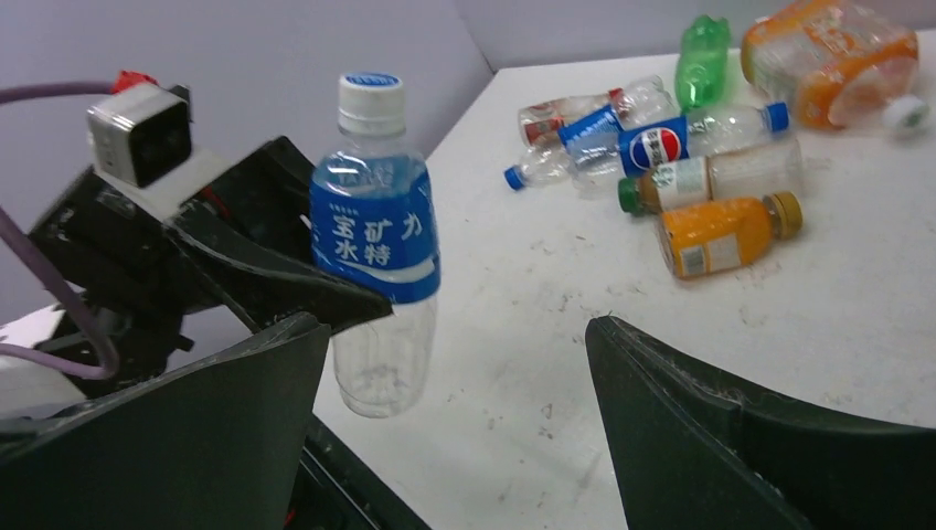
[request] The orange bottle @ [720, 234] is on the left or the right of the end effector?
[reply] Right
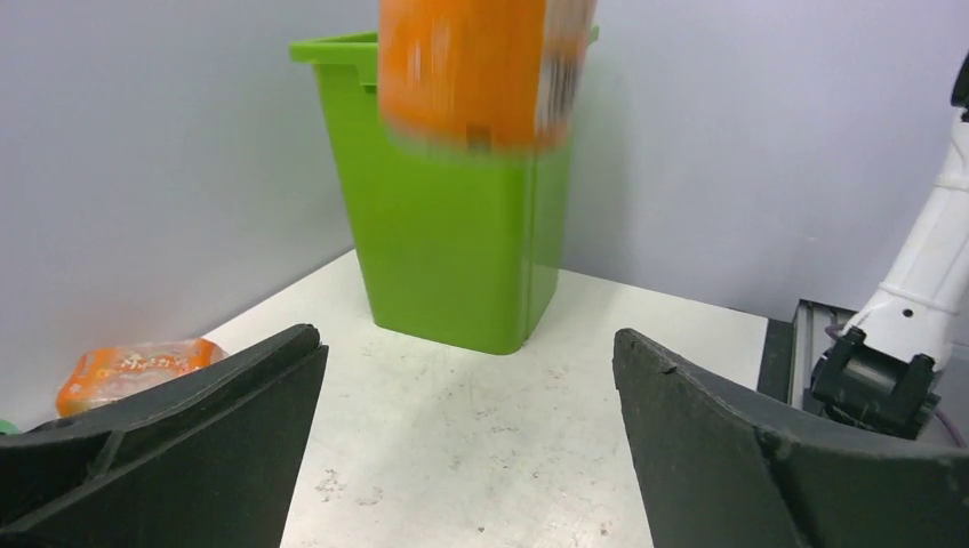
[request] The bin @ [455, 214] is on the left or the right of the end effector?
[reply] Left
